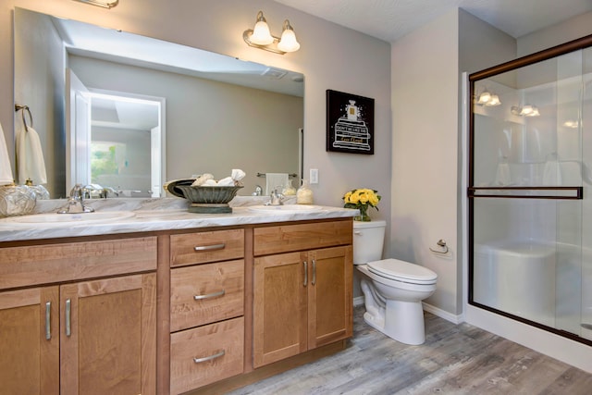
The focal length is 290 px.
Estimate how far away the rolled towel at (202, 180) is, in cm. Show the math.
Edges: (192, 184), (214, 177)
Actual span ≈ 13.2 cm
Span in pixels = √((214 - 192)² + (184 - 177)²) = 23 px
Depth = focal length × actual span / span in pixels = 290 × 13.2 / 23 = 166.4 cm
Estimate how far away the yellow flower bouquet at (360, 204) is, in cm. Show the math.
Edges: (342, 199), (381, 199)
Actual span ≈ 29.6 cm
Span in pixels = 381 - 342 = 39 px
Depth = focal length × actual span / span in pixels = 290 × 29.6 / 39 = 220.1 cm
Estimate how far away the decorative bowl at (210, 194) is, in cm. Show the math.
Edges: (177, 186), (243, 187)
Actual span ≈ 35.0 cm
Span in pixels = √((243 - 177)² + (187 - 186)²) = 66 px
Depth = focal length × actual span / span in pixels = 290 × 35.0 / 66 = 153.8 cm
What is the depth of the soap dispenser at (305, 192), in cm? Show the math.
Edges: (304, 179), (304, 204)
Actual span ≈ 19.0 cm
Span in pixels = 204 - 179 = 25 px
Depth = focal length × actual span / span in pixels = 290 × 19.0 / 25 = 220.4 cm
